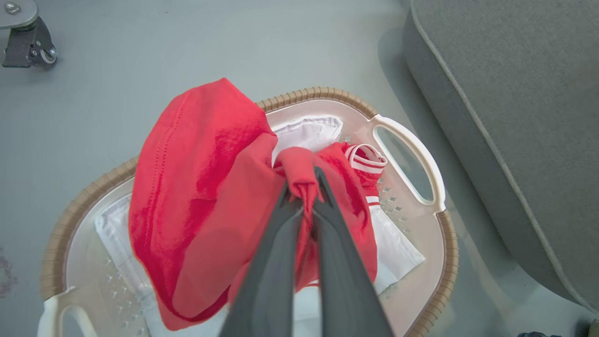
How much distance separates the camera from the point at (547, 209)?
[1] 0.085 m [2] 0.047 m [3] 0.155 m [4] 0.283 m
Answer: [4]
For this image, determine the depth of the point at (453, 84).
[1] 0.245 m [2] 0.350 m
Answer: [2]
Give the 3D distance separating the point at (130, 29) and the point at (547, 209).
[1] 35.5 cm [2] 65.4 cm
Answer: [2]
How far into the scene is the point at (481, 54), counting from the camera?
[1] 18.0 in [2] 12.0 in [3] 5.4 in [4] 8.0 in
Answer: [2]
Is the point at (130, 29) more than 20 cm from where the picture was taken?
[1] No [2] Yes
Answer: [2]
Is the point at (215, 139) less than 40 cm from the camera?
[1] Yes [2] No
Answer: [1]
